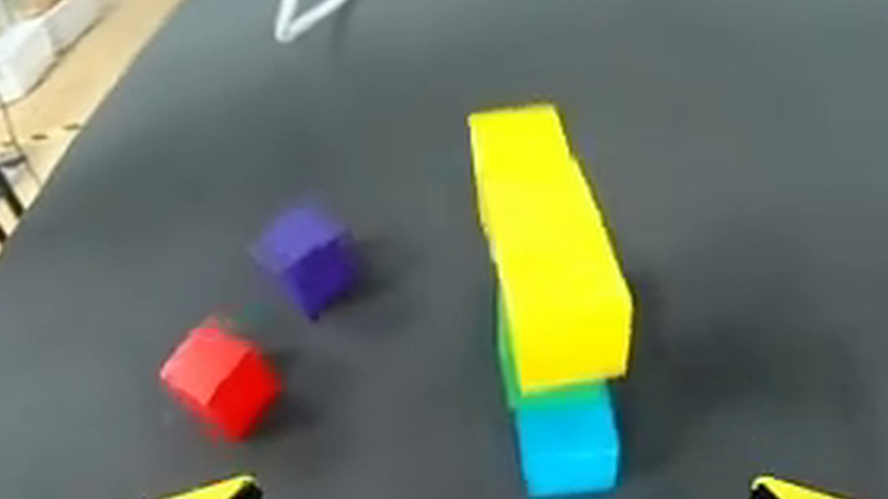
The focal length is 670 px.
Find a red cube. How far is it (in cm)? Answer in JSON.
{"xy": [216, 374], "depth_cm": 22.9}
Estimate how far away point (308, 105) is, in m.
0.410
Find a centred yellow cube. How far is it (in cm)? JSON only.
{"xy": [567, 301], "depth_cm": 16.6}
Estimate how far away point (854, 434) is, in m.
0.223
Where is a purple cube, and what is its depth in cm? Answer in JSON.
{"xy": [308, 247], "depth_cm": 27.3}
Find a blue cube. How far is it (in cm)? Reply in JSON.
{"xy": [567, 443], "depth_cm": 20.5}
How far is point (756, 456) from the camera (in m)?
0.222
